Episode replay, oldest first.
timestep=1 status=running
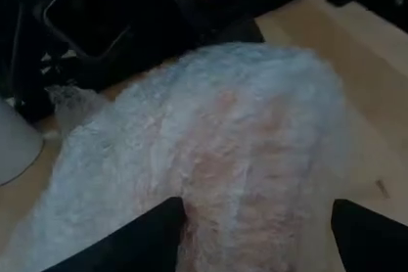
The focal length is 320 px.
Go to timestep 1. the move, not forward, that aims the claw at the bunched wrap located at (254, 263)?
left: 1 millimeter, down: 14 millimeters
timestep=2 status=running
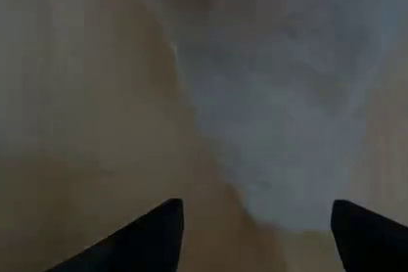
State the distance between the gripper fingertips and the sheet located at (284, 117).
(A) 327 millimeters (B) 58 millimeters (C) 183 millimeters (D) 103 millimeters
B
